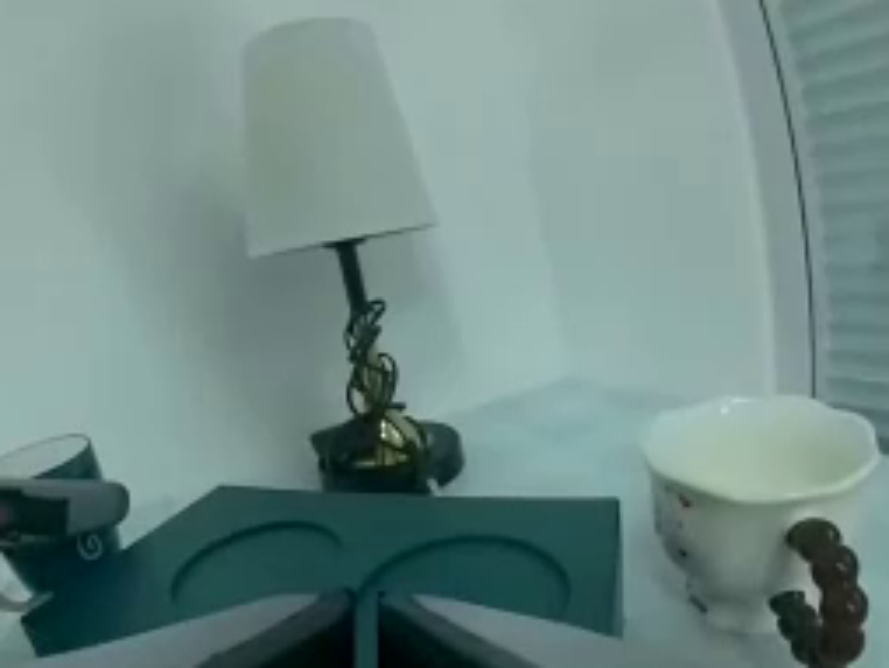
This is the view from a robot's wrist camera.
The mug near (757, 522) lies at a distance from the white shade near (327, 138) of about 13.4 inches.
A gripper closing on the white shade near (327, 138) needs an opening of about 4.7 inches.
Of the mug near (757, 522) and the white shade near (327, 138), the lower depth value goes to the mug.
